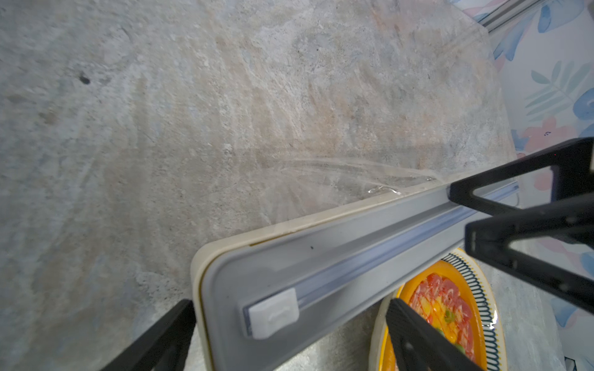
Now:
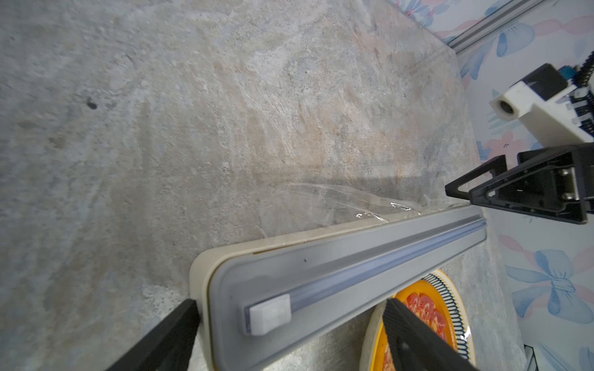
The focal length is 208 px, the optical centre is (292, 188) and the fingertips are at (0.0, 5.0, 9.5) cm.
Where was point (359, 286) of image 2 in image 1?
[374, 271]
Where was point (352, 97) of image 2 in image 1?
[369, 78]
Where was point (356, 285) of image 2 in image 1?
[371, 271]
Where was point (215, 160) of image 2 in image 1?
[216, 141]
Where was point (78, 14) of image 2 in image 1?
out of view
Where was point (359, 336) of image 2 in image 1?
[369, 335]
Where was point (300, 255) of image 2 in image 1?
[306, 242]
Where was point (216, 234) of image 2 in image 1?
[216, 220]
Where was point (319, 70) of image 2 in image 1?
[332, 47]
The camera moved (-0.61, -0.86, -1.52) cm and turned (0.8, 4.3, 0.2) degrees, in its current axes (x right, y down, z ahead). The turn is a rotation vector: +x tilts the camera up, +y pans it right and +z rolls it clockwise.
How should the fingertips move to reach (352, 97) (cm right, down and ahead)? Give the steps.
Match in image 1: (369, 78)
Lens distortion: small
Without the rotation = (369, 78) rotated by (-0.8, -4.3, -0.2) degrees = (351, 84)
Disparity in y = 84 - 97 = -13 px
Pixels from centre = 84 - 188 = -104 px
Depth = (focal length * move down - pixels from centre * move ahead) / disparity = (208 * (-0.86) - (-104) * (-1.52)) / (-13) = (-178.88 - 158.08) / (-13) = -336.96 / (-13) = 25.9 cm
Right of the camera: about 7.5 cm
Down from the camera: about -10.6 cm
From the fingertips = (right, down, depth) - fingertips = (7.5, -10.6, 25.9) - (0.0, 5.0, 9.5) = (7.5, -15.6, 16.4) cm
Between the fingers? no
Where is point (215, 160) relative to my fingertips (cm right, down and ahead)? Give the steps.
Match in image 1: (216, 141)
Lens distortion: small
Without the rotation = (216, 141) rotated by (-0.8, -4.3, -0.2) degrees = (198, 143)
Disparity in x = 198 - 215 = -17 px
Pixels from centre = 198 - 292 = -94 px
Depth = (focal length * move right - pixels from centre * move ahead) / disparity = (208 * (-0.61) - (-94) * (-1.52)) / (-17) = (-126.88 - 142.88) / (-17) = -269.76 / (-17) = 15.9 cm
Right of the camera = (x - centre x) * depth / focal length = (215 - 292) * 15.9 / 208 = -5.9 cm
Down from the camera = (y - centre y) * depth / focal length = (160 - 188) * 15.9 / 208 = -2.1 cm
From the fingertips = (right, down, depth) - fingertips = (-5.9, -2.1, 15.9) - (0.0, 5.0, 9.5) = (-5.9, -7.1, 6.4) cm
Between the fingers? no
